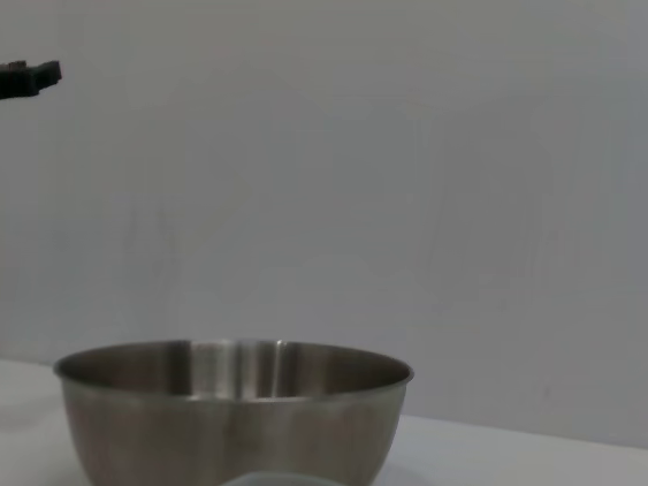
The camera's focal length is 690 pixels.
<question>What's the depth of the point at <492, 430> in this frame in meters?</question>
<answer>0.670 meters</answer>
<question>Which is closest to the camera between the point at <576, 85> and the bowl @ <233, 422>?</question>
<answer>the bowl @ <233, 422></answer>
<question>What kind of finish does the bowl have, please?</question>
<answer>Smooth, shiny metal</answer>
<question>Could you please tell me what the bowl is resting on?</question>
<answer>A white surface</answer>
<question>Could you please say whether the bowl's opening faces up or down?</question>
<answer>The bowl's opening faces up.</answer>
